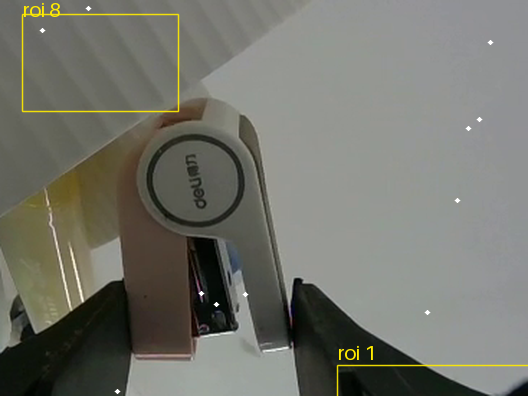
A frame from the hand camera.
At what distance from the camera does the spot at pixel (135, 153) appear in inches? 4.9
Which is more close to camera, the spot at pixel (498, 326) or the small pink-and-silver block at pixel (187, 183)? small pink-and-silver block at pixel (187, 183)
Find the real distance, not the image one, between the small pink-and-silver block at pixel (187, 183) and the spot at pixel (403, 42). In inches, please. 21.9
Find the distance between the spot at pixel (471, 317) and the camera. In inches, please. 30.9
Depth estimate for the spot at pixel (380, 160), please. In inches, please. 28.0
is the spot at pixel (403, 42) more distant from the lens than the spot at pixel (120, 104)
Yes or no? Yes.
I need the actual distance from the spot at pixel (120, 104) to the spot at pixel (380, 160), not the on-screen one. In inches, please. 24.7
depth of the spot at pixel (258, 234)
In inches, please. 5.0
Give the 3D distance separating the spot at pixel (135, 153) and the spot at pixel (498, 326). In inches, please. 29.9
